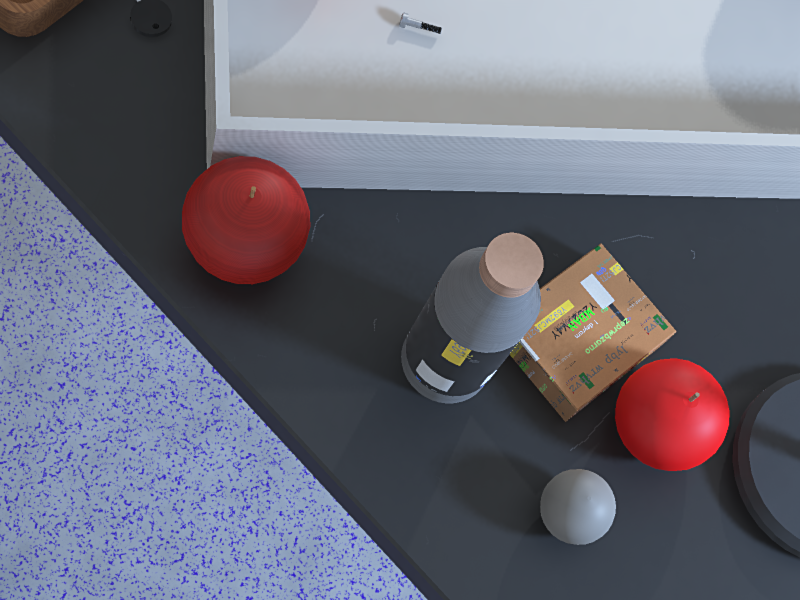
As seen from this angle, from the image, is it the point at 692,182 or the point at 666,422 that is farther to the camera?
the point at 692,182

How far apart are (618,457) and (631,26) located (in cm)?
29.7

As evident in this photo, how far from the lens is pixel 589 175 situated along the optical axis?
36.31 inches

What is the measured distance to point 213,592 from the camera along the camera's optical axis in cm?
173.1

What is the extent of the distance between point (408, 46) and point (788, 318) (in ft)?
0.974

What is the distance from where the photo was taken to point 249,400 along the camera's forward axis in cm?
87.9

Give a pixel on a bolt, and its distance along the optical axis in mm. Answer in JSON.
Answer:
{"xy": [418, 24], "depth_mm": 957}

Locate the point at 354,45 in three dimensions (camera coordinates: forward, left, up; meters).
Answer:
(0.951, 0.029, 0.162)

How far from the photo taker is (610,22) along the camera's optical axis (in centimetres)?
99.4

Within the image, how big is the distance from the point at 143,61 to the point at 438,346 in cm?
27.2

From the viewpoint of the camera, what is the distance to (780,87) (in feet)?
3.285

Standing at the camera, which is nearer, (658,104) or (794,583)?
(794,583)

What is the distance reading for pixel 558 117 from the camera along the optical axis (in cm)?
96.1

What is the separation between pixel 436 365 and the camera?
83.3 cm

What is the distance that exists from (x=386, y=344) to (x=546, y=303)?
0.098 meters

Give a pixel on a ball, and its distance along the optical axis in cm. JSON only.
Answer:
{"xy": [578, 506], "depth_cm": 83.0}

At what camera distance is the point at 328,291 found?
2.926 feet

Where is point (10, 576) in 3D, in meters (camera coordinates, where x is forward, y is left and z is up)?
(1.695, 0.442, -0.313)
